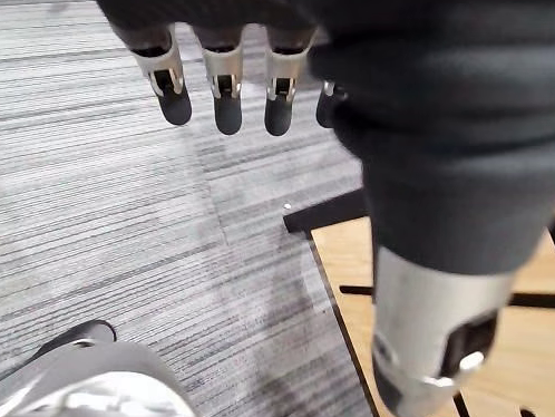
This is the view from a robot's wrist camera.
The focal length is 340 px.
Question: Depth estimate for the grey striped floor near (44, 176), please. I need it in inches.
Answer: Roughly 20.2 inches.

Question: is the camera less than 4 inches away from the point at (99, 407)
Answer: no

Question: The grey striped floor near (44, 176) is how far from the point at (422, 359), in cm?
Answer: roughly 59.4 centimetres

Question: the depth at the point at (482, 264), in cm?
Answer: 6.5 centimetres, roughly.

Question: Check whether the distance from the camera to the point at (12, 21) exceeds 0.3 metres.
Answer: yes

